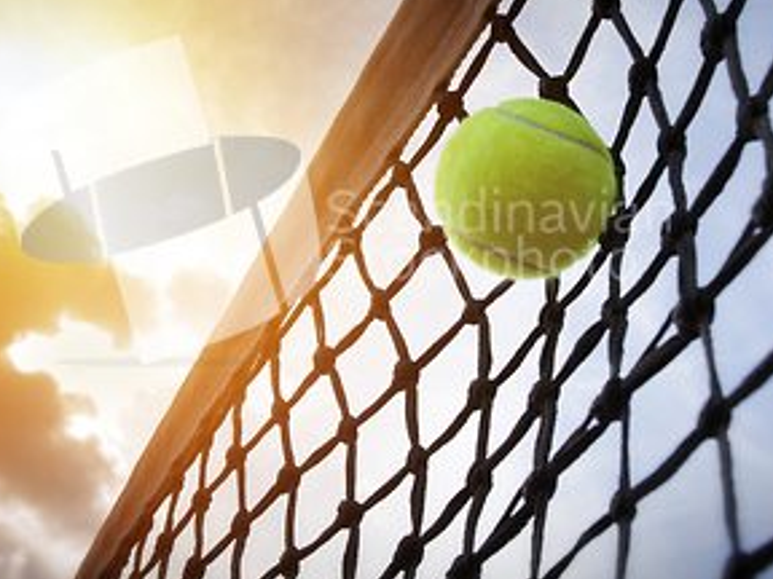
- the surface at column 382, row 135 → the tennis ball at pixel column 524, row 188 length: 4.0 inches
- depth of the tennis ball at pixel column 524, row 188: 11.0 inches
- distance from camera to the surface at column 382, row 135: 14.5 inches
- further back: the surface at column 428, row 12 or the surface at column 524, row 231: The surface at column 428, row 12
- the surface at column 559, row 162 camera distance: 11.0 inches
